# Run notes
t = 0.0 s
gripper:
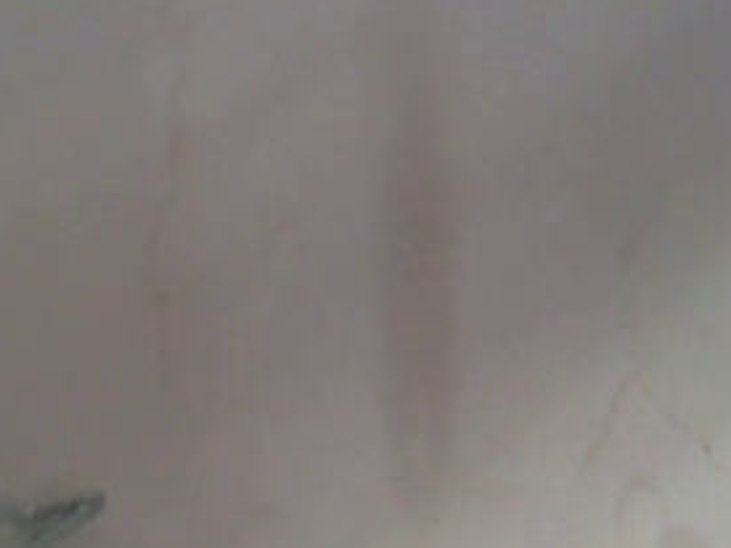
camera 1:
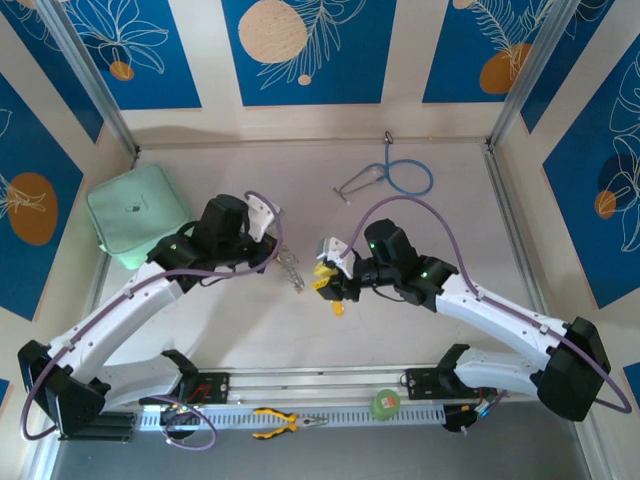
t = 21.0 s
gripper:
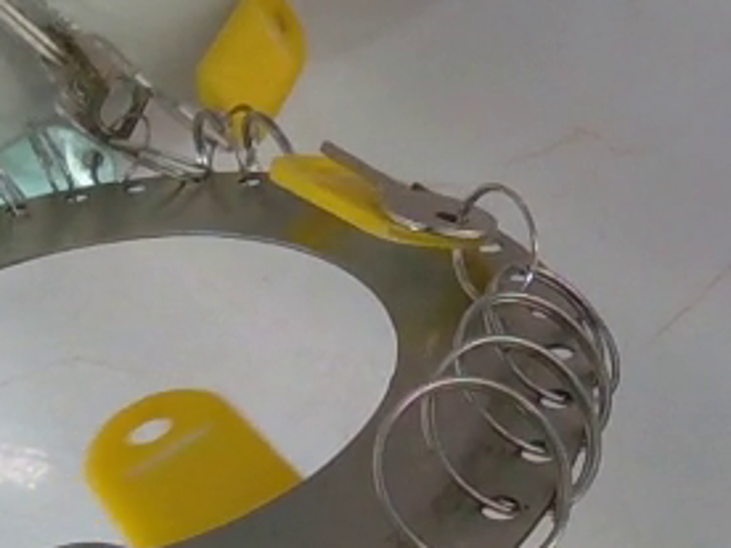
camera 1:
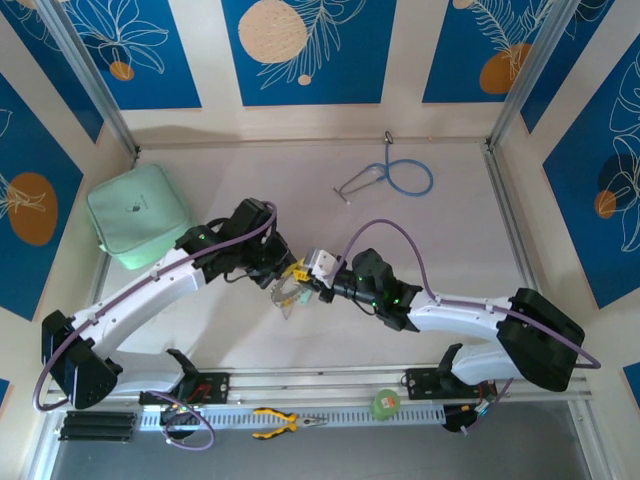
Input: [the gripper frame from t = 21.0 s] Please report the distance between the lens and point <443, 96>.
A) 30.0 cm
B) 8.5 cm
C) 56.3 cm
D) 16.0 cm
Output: A
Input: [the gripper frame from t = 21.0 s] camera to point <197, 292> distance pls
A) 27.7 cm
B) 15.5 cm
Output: A
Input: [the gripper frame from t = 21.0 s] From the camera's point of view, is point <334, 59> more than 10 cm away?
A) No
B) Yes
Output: B
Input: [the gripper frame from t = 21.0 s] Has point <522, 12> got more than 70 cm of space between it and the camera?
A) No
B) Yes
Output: A
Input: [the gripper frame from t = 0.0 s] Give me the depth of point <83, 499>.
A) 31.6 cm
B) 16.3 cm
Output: A
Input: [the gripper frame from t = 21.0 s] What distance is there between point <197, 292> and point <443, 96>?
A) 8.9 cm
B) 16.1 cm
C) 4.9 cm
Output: A
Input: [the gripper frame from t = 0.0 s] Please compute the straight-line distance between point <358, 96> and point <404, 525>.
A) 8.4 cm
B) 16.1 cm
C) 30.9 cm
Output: B
